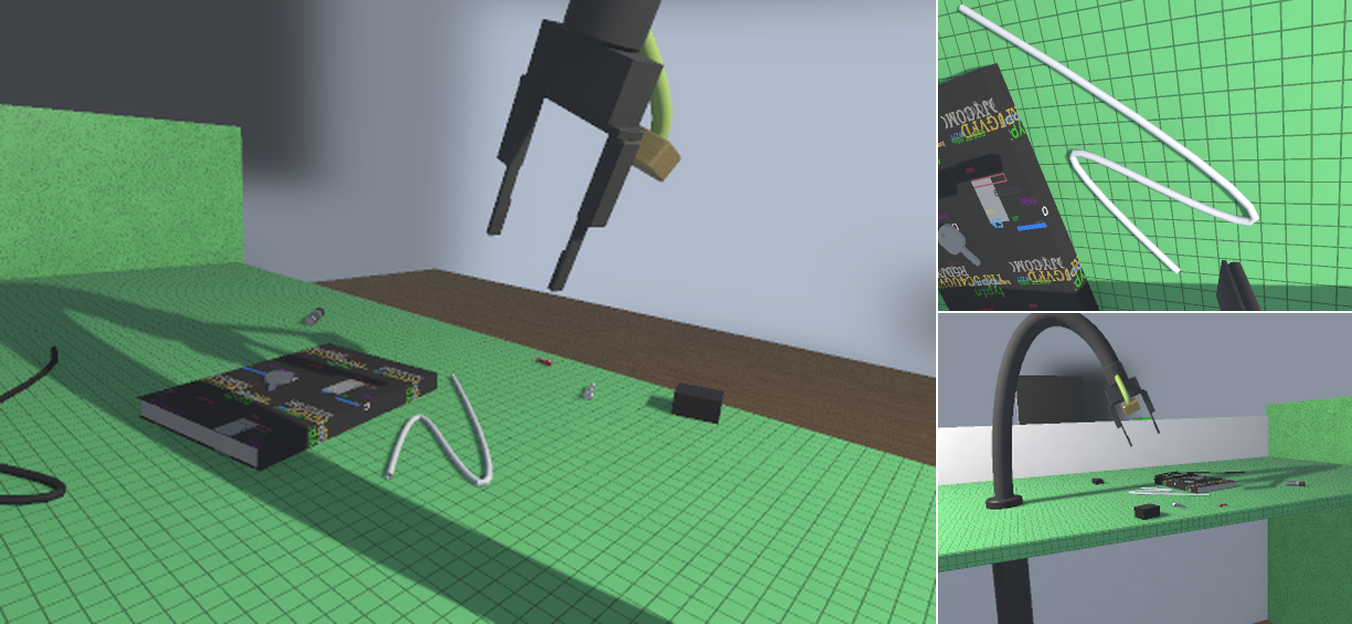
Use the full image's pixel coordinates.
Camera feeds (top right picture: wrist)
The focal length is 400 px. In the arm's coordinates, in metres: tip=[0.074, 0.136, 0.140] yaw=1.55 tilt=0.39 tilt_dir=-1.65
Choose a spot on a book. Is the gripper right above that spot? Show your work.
Book: pixel (991, 200)
Going straight down, the gripper lands at: (1193, 115)
Gap right in the picture ≈ -0.138 m
Gap up in the picture ≈ -0.078 m
Picture right, in the arm's axes = (cos(yaw), sin(yaw)) = (cos(1.55), sin(1.55)) = (0.021, 1.000)
Picture up, in the arm's axes = (-sin(yaw), cos(yaw)) = (-1.000, 0.021)
Move = gap right · picture right + gap up · picture up = -0.138 · (0.021, 1.000) + (-0.078) · (-1.000, 0.021) = (0.075, -0.140) m
Goal = tip + move = (0.074, 0.136) + (0.075, -0.140) = (0.149, -0.004) m
Length of the move = √(0.075² + (-0.140)²) = 0.159 m
Lined up (within 0.02 m)? 0.159 ≥ 0.02, so no
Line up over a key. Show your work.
Key: pixel (955, 242)
Going straight down, the gripper lands at: (1193, 115)
Gap right in the picture ≈ -0.177 m
Gap up in the picture ≈ -0.125 m
Picture right, in the arm's axes = (cos(yaw), sin(yaw)) = (cos(1.55), sin(1.55)) = (0.021, 1.000)
Picture up, in the arm's axes = (-sin(yaw), cos(yaw)) = (-1.000, 0.021)
Move = gap right · picture right + gap up · picture up = -0.177 · (0.021, 1.000) + (-0.125) · (-1.000, 0.021) = (0.121, -0.180) m
Goal = tip + move = (0.074, 0.136) + (0.121, -0.180) = (0.195, -0.044) m
Length of the move = √(0.121² + (-0.180)²) = 0.217 m
Already lined up (within 0.02 m)? 0.217 ≥ 0.02, so no
